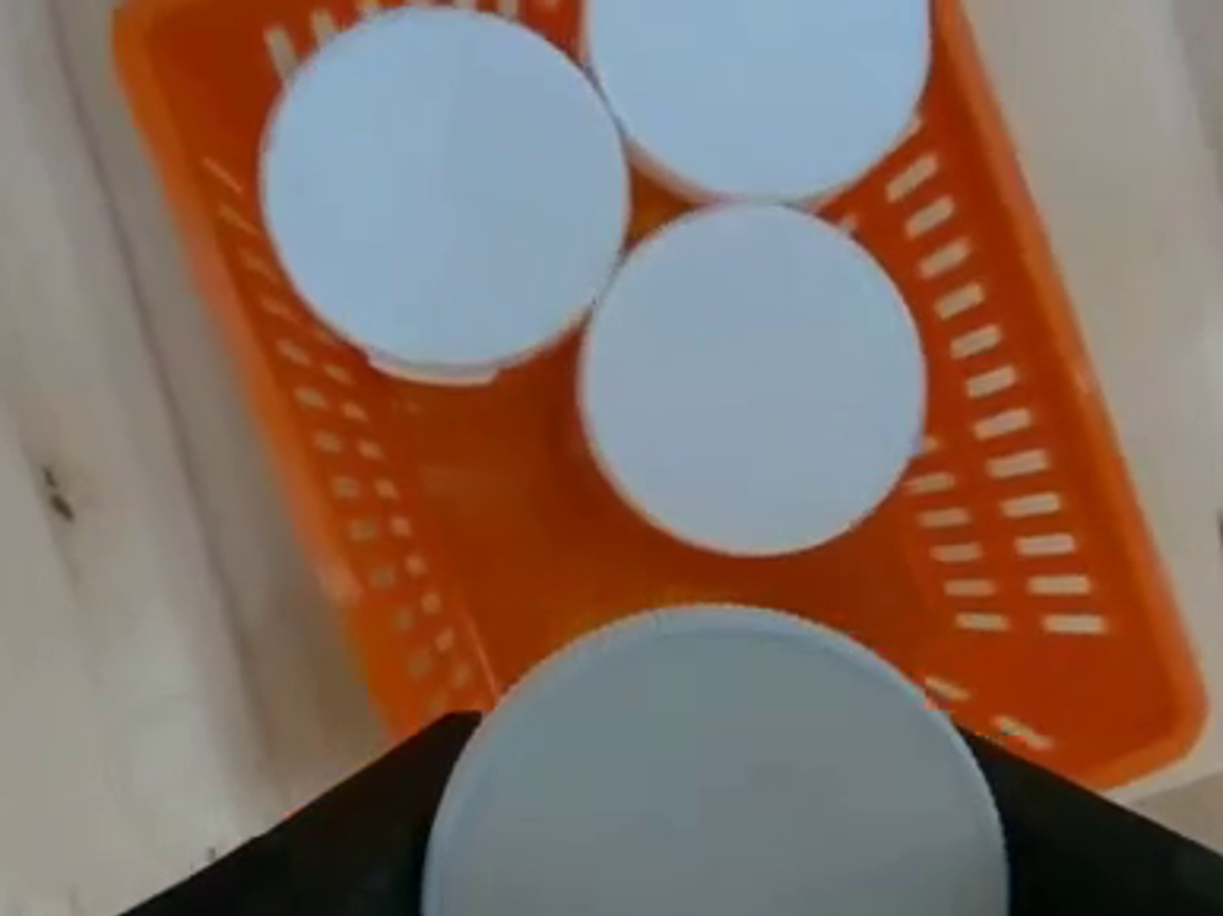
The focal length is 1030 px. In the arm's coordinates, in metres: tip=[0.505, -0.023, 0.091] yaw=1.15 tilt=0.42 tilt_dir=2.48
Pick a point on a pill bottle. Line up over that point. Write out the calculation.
Pill bottle: pixel (714, 873)
Where the gripper would land: (698, 760)
Offset right in the image ≈ -0.005 m
Offset up in the image ≈ -0.004 m
Image right, in the arm's axes = (cos(yaw), sin(yaw)) = (cos(1.15), sin(1.15)) = (0.408, 0.913)
Image up, in the arm's axes = (-sin(yaw), cos(yaw)) = (-0.913, 0.408)
Move = offset right · image right + offset up · image up = -0.005 · (0.408, 0.913) + (-0.004) · (-0.913, 0.408) = (0.002, -0.006) m
Goal = tip + move = (0.505, -0.023) + (0.002, -0.006) = (0.507, -0.029) m
Length of the move = √(0.002² + (-0.006)²) = 0.006 m
Lined up before moving (within 0.02 m)? 0.006 < 0.02, so yes
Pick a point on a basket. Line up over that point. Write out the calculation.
Basket: pixel (1072, 543)
Where the gripper would land: (698, 760)
Offset right in the image ≈ 0.070 m
Offset up in the image ≈ 0.028 m
Image right, in the arm's axes = (cos(yaw), sin(yaw)) = (cos(1.15), sin(1.15)) = (0.408, 0.913)
Image up, in the arm's axes = (-sin(yaw), cos(yaw)) = (-0.913, 0.408)
Move = offset right · image right + offset up · image up = 0.070 · (0.408, 0.913) + 0.028 · (-0.913, 0.408) = (0.003, 0.075) m
Goal = tip + move = (0.505, -0.023) + (0.003, 0.075) = (0.508, 0.052) m
Length of the move = √(0.003² + 0.075²) = 0.075 m
Lined up before moving (within 0.02 m)? 0.075 ≥ 0.02, so no
